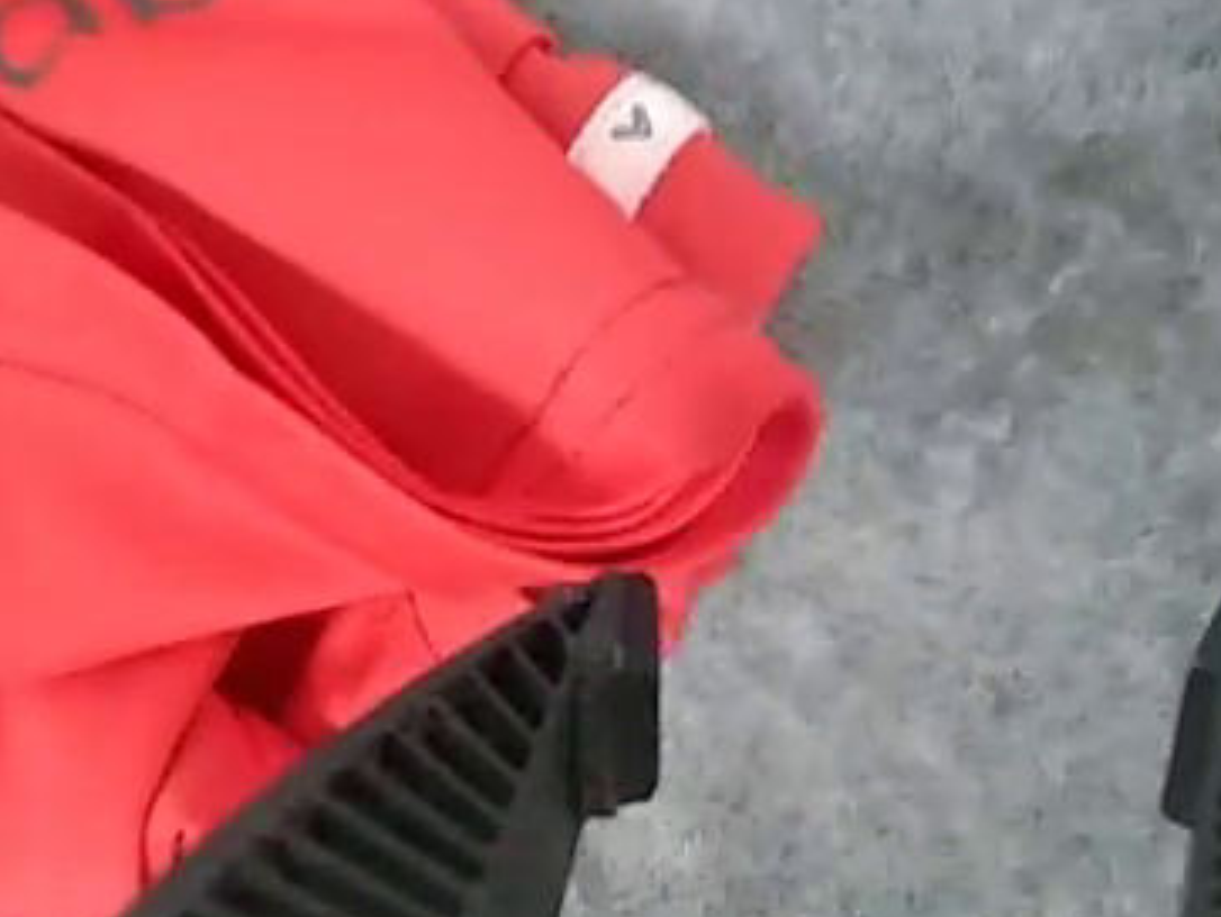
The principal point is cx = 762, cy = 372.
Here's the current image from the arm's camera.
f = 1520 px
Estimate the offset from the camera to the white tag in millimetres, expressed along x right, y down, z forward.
(-15, -27, 175)
